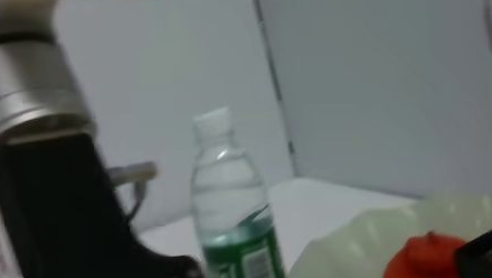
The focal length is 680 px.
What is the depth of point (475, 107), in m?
0.67
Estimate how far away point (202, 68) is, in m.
0.94
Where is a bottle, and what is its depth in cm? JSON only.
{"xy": [232, 210], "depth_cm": 50.3}
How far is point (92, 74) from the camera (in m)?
0.87
